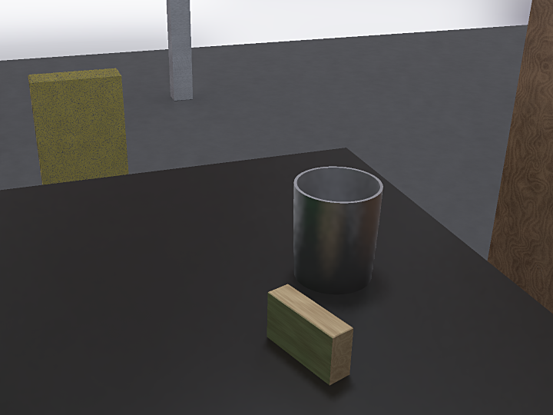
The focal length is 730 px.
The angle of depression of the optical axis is 26 deg.
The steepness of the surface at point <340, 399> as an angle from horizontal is 0 deg.
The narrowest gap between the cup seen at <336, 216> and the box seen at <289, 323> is 7.3 cm.
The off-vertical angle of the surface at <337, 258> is 2 deg.
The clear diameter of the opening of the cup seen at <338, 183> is 8.8 cm.
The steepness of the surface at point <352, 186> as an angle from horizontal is 89 deg.
